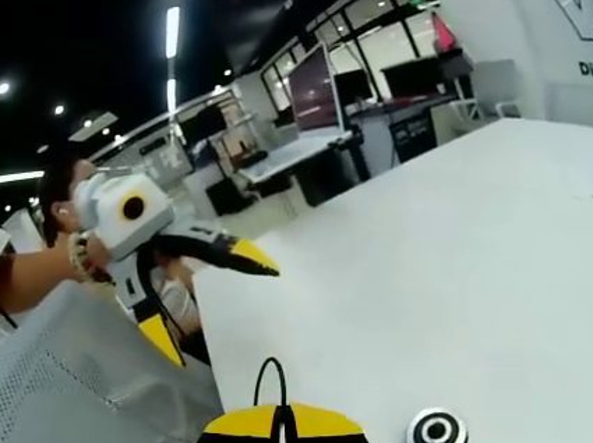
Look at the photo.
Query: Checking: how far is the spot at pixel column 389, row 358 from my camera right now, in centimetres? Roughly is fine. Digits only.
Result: 23
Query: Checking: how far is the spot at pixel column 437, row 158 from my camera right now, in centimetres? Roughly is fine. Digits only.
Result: 67
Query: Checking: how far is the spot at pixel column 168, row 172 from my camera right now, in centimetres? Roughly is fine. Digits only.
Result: 483
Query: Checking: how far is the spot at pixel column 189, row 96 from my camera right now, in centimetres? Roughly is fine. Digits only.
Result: 490
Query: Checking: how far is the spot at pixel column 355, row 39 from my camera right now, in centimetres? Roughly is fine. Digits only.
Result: 371
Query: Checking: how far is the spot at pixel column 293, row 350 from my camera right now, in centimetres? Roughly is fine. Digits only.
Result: 28
